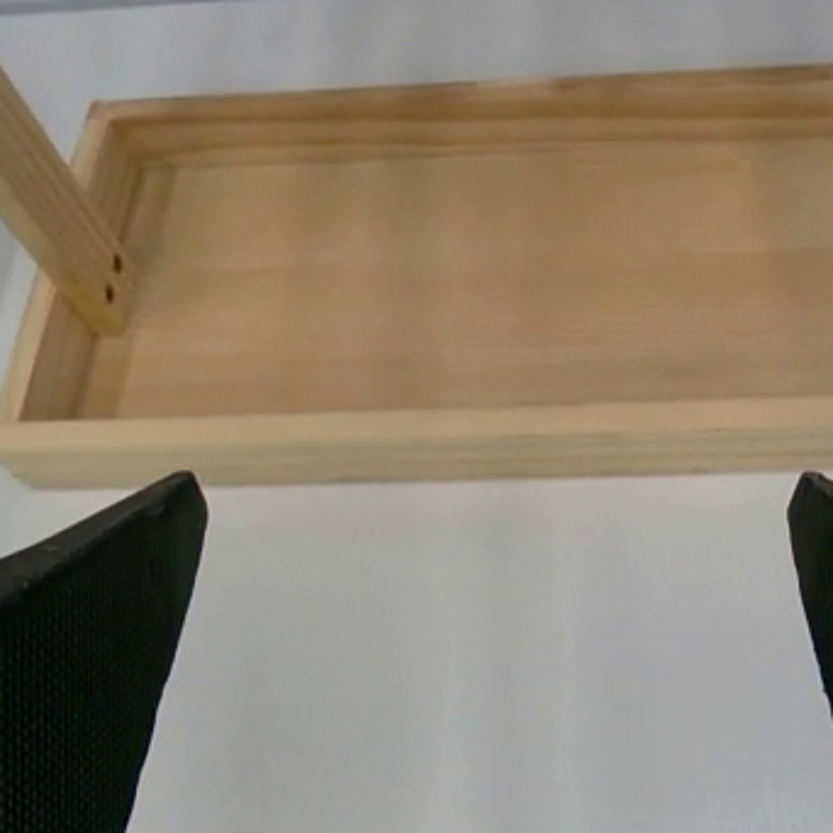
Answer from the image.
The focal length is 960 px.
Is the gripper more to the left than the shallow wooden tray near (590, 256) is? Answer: Yep
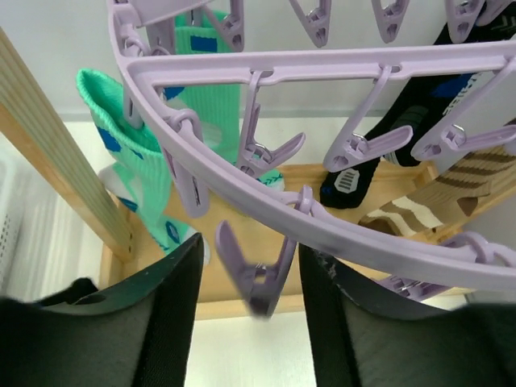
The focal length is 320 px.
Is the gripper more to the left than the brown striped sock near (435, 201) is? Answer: Yep
